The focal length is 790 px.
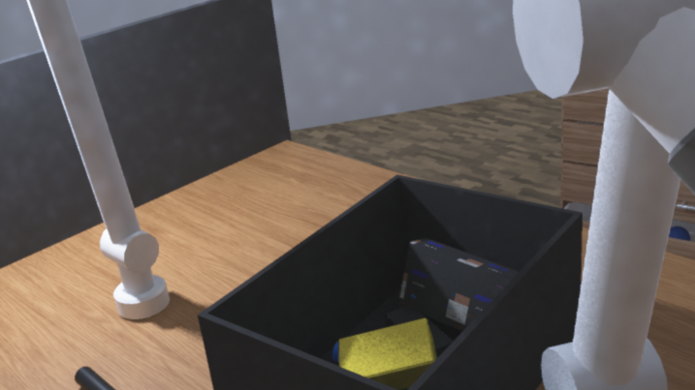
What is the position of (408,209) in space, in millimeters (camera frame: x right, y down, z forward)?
(84, 20, 1097)

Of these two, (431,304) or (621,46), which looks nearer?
(621,46)

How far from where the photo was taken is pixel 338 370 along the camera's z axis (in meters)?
0.725

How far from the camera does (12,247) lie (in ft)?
4.348

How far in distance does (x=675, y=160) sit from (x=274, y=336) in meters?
0.635

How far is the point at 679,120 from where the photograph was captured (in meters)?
0.360

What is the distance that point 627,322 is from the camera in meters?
0.636

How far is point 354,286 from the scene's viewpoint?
104.7 cm

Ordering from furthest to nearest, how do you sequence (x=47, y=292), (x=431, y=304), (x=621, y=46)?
(x=47, y=292) → (x=431, y=304) → (x=621, y=46)

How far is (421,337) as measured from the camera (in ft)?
2.874

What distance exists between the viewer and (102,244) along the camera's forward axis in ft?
3.681

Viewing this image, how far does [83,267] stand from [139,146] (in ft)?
0.880

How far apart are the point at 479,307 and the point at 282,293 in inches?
9.57

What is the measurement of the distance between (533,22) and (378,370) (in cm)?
53.4

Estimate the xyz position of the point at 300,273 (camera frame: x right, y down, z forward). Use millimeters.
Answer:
(-56, 94, 948)

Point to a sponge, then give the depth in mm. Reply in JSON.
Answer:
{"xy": [390, 353], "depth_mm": 870}

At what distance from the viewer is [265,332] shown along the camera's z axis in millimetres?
914
